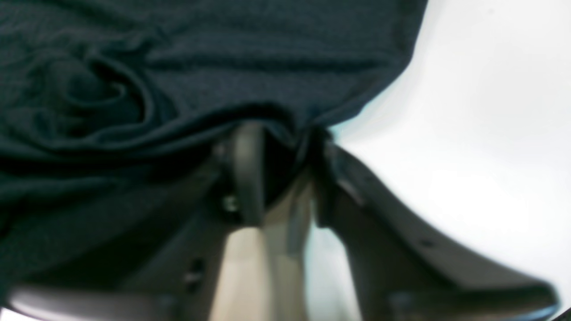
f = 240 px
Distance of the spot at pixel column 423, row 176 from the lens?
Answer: About 11.7 centimetres
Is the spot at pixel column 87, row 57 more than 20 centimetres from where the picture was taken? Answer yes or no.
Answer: No
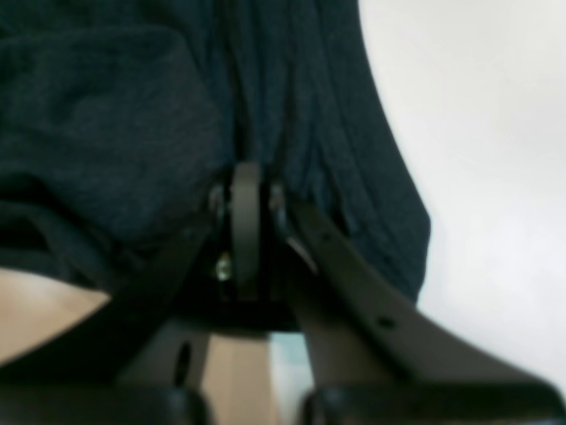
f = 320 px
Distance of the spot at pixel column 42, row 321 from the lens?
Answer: About 11.0 centimetres
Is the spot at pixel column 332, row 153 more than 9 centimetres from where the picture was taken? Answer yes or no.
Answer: Yes
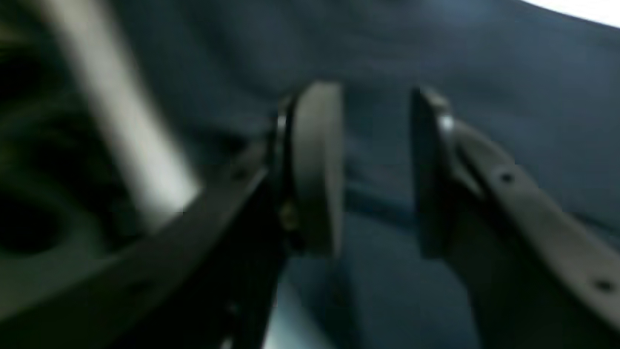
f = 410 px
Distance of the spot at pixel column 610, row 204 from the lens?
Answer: About 16.6 centimetres
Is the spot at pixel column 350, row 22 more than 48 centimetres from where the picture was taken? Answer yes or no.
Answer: No
